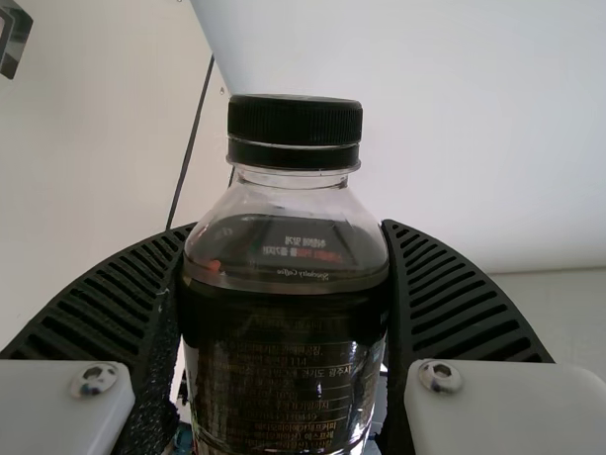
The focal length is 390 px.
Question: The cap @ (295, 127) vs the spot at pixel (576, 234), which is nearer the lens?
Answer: cap @ (295, 127)

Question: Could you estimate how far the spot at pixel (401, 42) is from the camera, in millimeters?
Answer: 584

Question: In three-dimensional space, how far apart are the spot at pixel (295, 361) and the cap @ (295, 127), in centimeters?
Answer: 5.8

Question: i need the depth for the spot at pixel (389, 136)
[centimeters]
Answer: 79.2

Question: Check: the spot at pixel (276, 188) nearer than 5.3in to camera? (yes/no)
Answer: Yes

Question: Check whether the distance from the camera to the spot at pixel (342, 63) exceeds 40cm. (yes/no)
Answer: Yes

